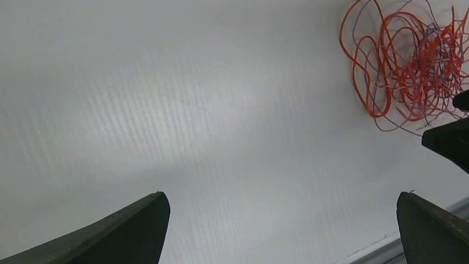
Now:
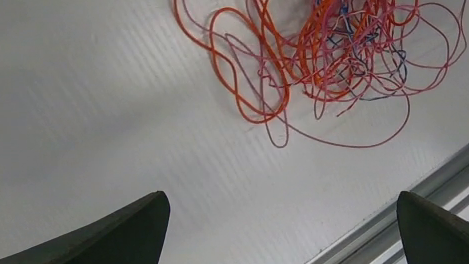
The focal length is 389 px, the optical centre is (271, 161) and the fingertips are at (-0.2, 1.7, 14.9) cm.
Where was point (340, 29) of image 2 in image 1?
[428, 71]
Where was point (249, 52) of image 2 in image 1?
[375, 68]
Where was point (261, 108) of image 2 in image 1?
[372, 107]
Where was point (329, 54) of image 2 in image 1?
[418, 86]
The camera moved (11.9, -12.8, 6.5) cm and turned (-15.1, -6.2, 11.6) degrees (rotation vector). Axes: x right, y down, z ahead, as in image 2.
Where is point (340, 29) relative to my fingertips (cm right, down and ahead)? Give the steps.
In image 1: (428, 71)
Lens distortion: small
Without the rotation = (428, 71) rotated by (15.1, 6.2, -11.6) degrees = (465, -97)
Disparity in y = -97 − 29 = -126 px
Pixels from centre = -97 − 161 = -258 px
Depth = (focal length × move down − pixels from centre × move ahead) / disparity = (389 × (-12.8) − (-258) × 6.5) / (-126) = (-4979.2 − (-1677)) / (-126) = -3302.2 / (-126) = 26.2 cm
Right of the camera = (x − centre x) × depth / focal length = (340 − 271) × 26.2 / 389 = 4.6 cm
Down from the camera = (y − centre y) × depth / focal length = (29 − 161) × 26.2 / 389 = -8.9 cm
Offset = (right, down, depth) − fingertips = (4.6, -8.9, 26.2) − (-0.2, 1.7, 14.9) = (4.8, -10.6, 11.3) cm
Between the fingers? no
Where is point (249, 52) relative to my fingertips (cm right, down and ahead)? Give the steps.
In image 1: (375, 68)
Lens distortion: small
Without the rotation = (375, 68) rotated by (15.1, 6.2, -11.6) degrees = (401, -84)
Disparity in x = 401 − 249 = 152 px
Pixels from centre = 401 − 271 = 130 px
Depth = (focal length × move right − pixels from centre × move ahead) / disparity = (389 × 11.9 − 130 × 6.5) / 152 = (4629.1 − 845) / 152 = 3784.1 / 152 = 24.9 cm
Right of the camera = (x − centre x) × depth / focal length = (249 − 271) × 24.9 / 389 = -1.4 cm
Down from the camera = (y − centre y) × depth / focal length = (52 − 161) × 24.9 / 389 = -7.0 cm
Offset = (right, down, depth) − fingertips = (-1.4, -7.0, 24.9) − (-0.2, 1.7, 14.9) = (-1.2, -8.7, 10.0) cm
Between the fingers? no
